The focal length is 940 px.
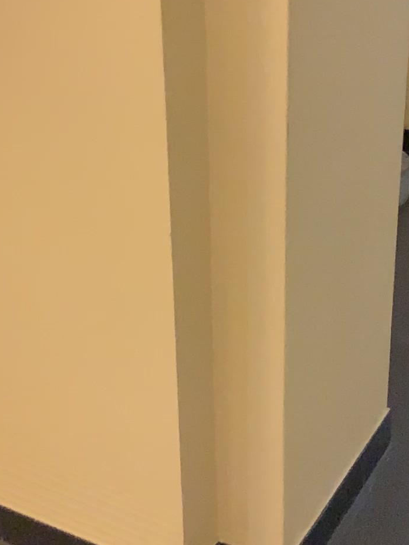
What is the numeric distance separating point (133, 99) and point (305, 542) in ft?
3.30

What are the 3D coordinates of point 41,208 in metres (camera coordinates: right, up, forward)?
(-0.27, 0.11, 1.55)

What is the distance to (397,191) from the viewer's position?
218 centimetres

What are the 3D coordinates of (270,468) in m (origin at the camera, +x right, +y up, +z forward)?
(0.12, -0.35, 1.69)

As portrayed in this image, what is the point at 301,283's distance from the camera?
1.60m

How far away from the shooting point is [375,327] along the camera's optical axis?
6.54 ft

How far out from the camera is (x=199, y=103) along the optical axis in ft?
4.66

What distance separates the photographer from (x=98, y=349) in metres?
1.61

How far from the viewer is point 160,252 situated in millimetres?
1466

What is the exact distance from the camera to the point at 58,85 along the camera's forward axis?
1422 mm

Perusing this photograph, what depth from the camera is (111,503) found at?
1.76m

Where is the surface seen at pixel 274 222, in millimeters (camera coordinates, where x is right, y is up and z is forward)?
(112, 81, 1489)

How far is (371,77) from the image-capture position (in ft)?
5.55
